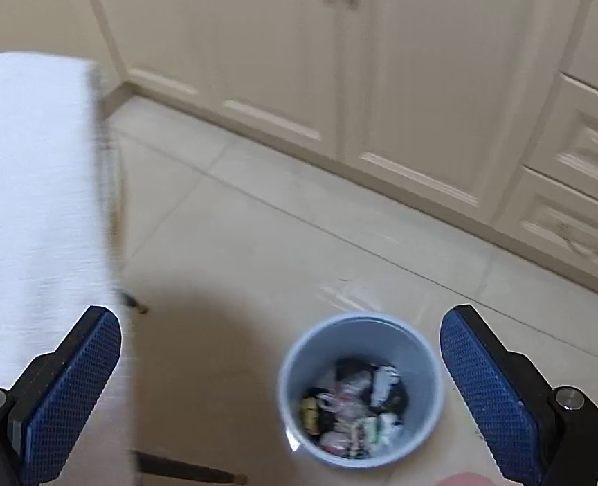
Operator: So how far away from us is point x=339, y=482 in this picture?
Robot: 0.724 m.
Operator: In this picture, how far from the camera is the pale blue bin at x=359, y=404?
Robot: 0.713 m.
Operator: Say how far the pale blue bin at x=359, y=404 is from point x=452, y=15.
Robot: 0.654 m.
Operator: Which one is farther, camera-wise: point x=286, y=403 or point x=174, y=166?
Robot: Point x=174, y=166.
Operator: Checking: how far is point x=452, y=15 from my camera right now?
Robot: 0.545 m.
